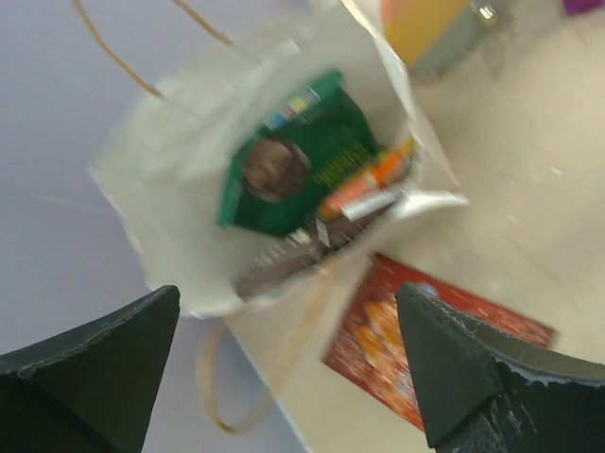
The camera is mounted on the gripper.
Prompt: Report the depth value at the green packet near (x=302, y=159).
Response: 0.437 meters.

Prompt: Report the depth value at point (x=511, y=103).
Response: 0.459 meters.

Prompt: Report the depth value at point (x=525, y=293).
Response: 0.423 meters.

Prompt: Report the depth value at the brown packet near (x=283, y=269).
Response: 0.293 meters.

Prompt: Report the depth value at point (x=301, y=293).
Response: 0.558 meters.

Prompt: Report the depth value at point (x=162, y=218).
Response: 0.349 meters.

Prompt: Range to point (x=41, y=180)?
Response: 0.566 meters.

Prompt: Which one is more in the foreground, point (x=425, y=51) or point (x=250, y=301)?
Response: Point (x=250, y=301).

